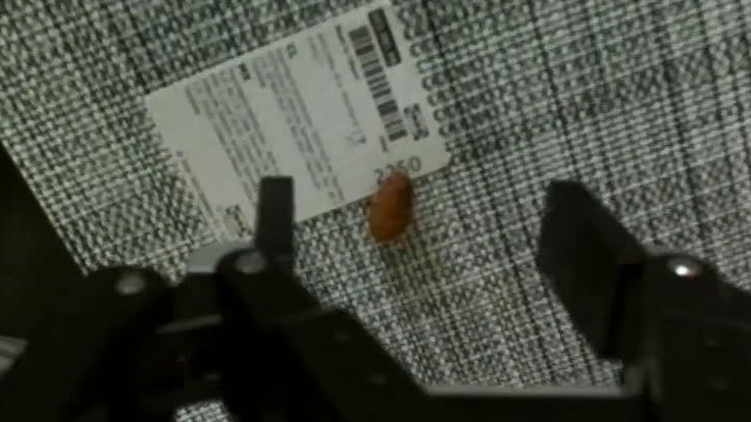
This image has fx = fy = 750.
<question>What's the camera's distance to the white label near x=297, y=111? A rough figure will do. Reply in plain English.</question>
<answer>By my estimate, the white label near x=297, y=111 is 7 inches from the camera.</answer>
